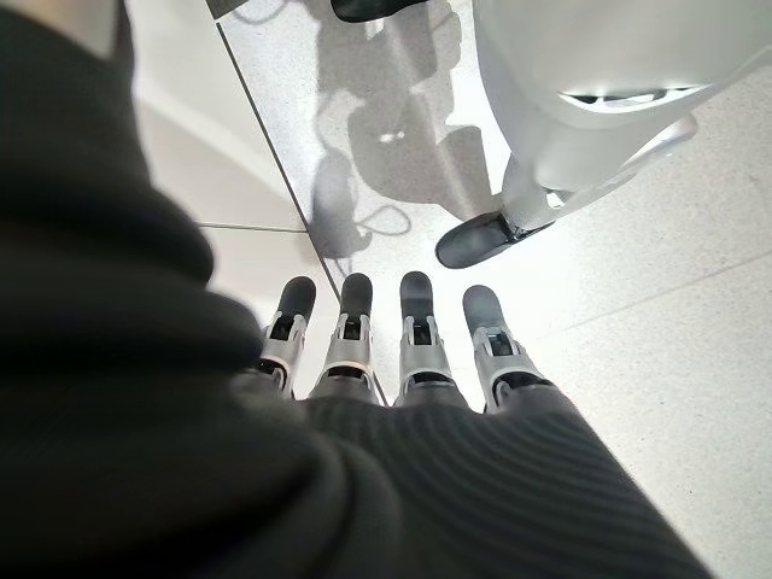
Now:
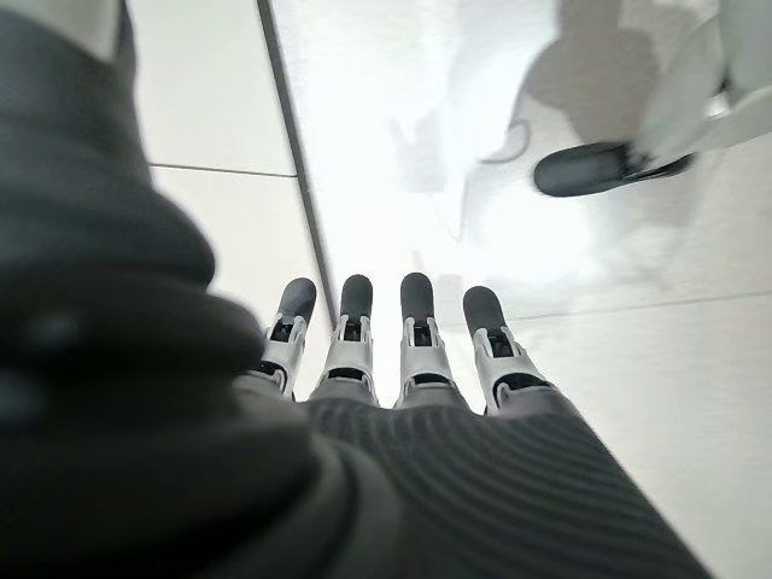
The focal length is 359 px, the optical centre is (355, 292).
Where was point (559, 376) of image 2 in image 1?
[604, 385]
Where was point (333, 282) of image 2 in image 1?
hidden
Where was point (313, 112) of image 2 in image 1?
[294, 176]
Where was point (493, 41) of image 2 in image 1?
[458, 86]
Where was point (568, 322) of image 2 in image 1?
[598, 327]
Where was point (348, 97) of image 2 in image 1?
[327, 156]
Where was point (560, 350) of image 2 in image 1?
[598, 357]
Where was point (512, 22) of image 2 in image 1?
[471, 67]
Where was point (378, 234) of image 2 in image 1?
[384, 283]
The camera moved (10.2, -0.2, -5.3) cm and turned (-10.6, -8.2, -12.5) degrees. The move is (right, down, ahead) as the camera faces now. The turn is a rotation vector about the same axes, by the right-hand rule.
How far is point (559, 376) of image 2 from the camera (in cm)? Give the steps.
In image 1: (604, 385)
Lens distortion: small
With the camera's turn undone = (604, 385) rotated by (10.6, 8.2, 12.5) degrees = (652, 384)
Shift in x = 652 - 559 = 93 px
Pixels from centre = 652 - 355 = 297 px
Depth = (focal length · move right - pixels from centre · move ahead) / shift = (359 · 10.2 - 297 · (-5.3)) / 93 = (3661.8 - (-1574.1)) / 93 = 5235.9 / 93 = 56.3 cm
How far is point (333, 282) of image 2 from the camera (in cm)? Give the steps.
In image 1: hidden, so can't triangulate
Depth by eye ≈ 56.5 cm
